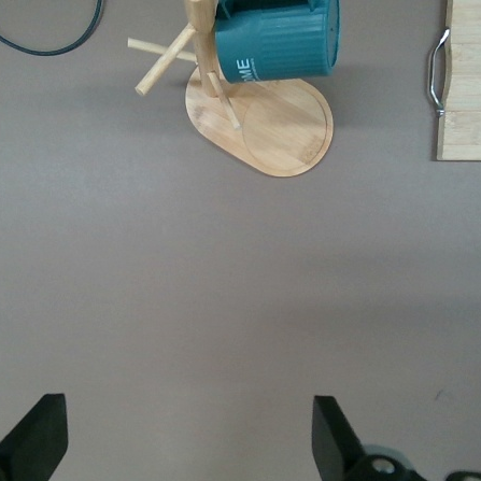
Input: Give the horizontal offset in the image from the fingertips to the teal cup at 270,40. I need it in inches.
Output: 2.2 in to the right.
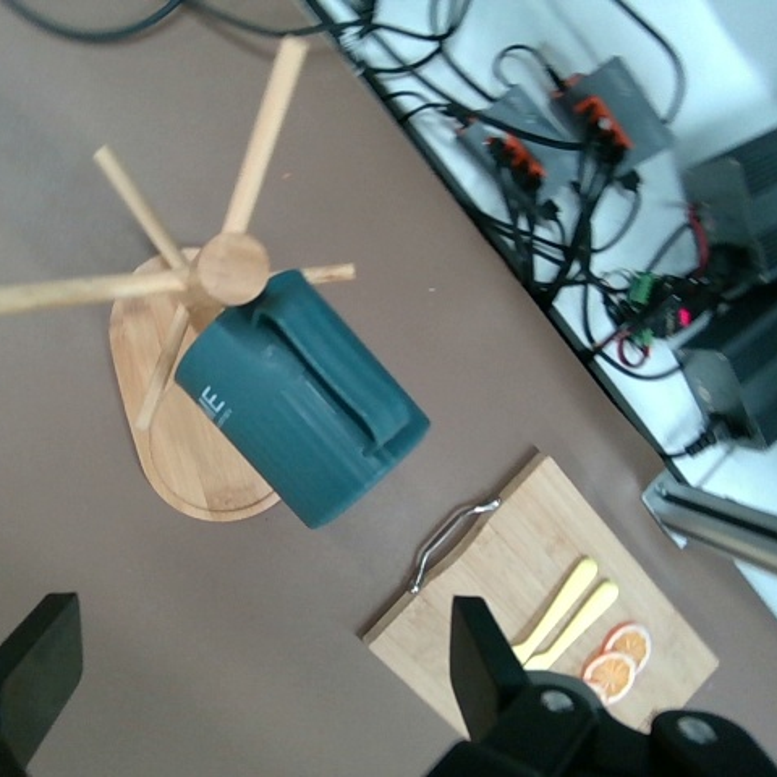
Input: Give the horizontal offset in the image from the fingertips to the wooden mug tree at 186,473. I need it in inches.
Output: 3.3 in to the left.
